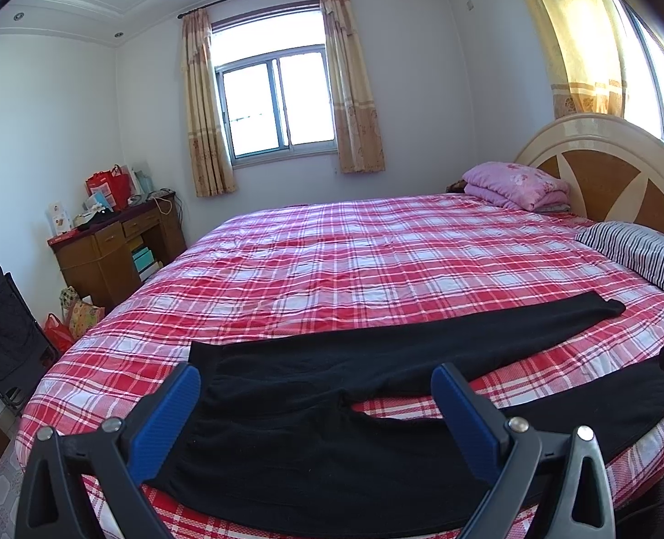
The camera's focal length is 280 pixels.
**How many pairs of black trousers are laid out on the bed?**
One pair

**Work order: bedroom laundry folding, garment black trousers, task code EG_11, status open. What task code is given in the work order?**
EG_11

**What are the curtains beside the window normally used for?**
They are used to block light and give privacy.

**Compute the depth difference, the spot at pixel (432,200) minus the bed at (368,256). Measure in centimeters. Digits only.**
64.9

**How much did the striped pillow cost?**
The photo can't show its price.

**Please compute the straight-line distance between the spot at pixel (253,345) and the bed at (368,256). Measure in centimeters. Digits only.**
43.0

